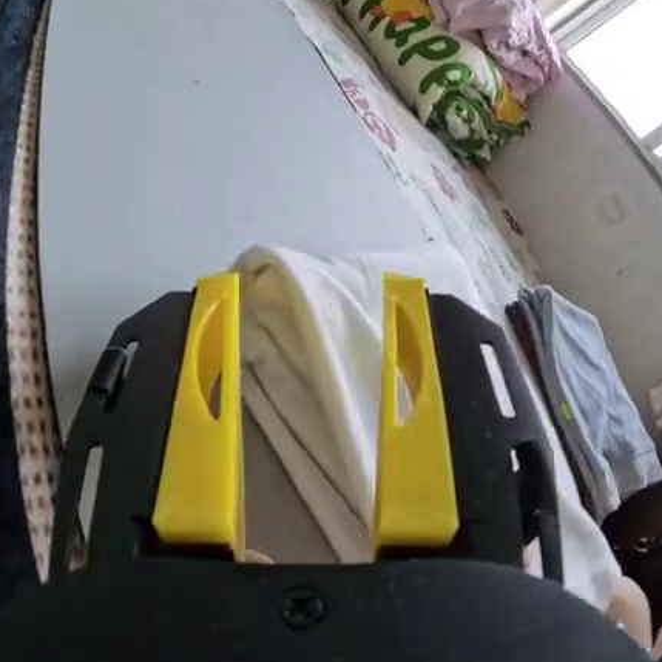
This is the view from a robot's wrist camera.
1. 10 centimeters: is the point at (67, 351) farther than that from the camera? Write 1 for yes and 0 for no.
1
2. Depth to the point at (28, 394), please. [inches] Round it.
8 inches
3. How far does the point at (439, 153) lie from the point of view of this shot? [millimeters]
1708 millimeters
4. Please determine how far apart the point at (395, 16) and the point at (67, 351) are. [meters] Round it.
2.11 meters
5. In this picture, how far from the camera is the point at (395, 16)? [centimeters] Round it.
167 centimeters
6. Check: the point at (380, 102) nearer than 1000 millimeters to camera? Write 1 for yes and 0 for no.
0
